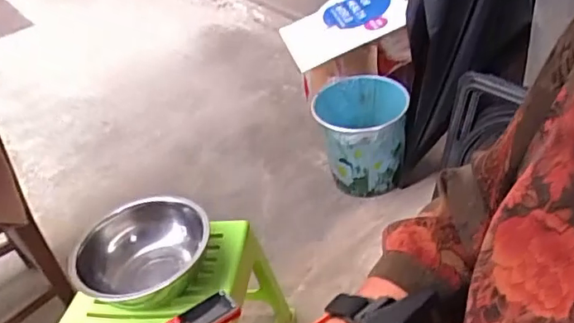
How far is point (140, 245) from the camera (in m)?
0.797
